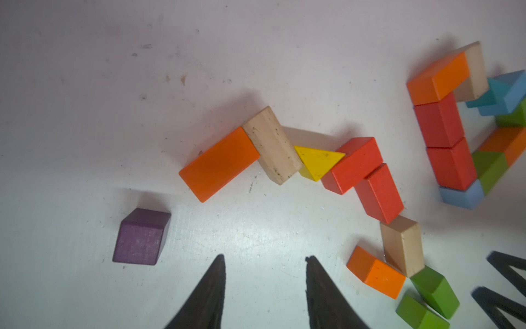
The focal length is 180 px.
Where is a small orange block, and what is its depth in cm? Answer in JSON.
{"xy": [377, 274], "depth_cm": 20.6}
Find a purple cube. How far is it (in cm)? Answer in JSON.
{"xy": [143, 230], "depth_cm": 13.5}
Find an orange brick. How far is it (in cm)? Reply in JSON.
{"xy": [446, 73], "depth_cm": 20.8}
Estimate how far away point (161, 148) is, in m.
0.159
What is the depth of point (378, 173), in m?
0.192
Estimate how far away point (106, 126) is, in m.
0.147
